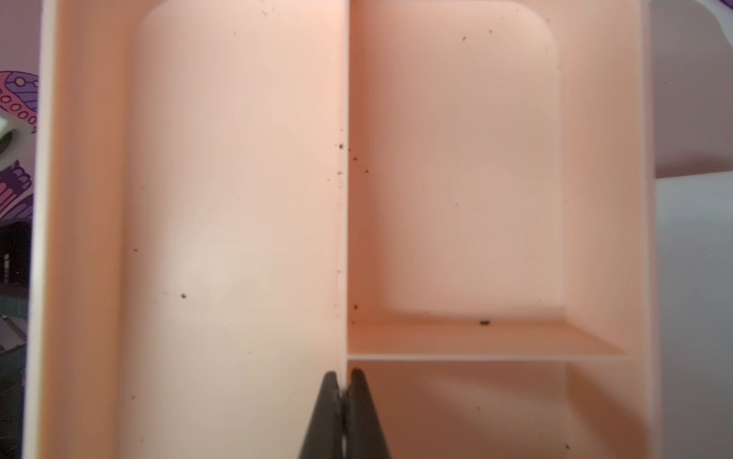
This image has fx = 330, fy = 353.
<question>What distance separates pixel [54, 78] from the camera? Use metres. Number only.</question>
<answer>0.075</answer>
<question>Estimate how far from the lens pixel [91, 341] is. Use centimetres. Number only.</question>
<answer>9.1</answer>
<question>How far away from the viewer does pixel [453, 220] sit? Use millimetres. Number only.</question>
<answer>110</answer>
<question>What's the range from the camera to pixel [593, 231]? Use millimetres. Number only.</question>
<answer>105</answer>
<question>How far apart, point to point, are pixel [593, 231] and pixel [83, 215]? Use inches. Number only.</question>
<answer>5.8</answer>
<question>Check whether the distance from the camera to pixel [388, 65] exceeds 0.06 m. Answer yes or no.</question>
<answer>Yes.</answer>
